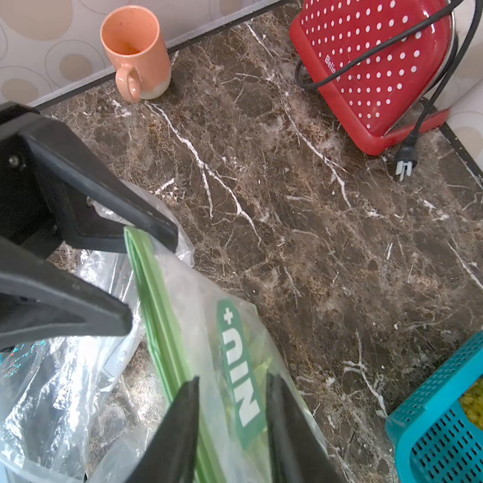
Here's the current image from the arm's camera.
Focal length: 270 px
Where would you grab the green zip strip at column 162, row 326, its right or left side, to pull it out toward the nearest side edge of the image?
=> left
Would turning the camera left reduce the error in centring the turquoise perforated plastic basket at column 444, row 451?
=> no
